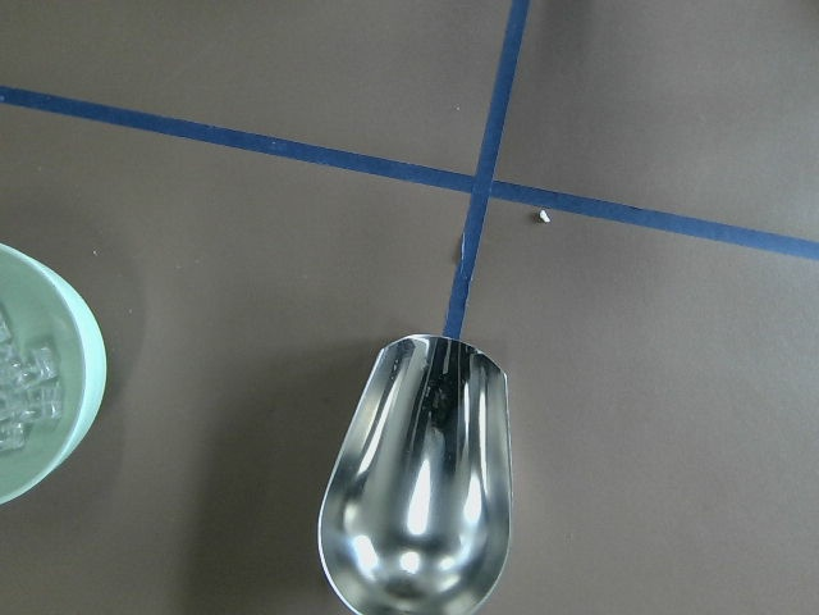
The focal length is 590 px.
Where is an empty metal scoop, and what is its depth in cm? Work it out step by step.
Position in the image: (417, 500)
Edge pixels: (332, 475), (511, 475)
Size in the image = 511 - 332 = 179 px
Physical size ≈ 9.7 cm
Distance = focal length · physical size / size in the image = 590 · 9.7 / 179 = 32.0 cm
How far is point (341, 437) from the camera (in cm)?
34.1
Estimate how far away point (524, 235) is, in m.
0.340
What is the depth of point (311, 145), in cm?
34.4
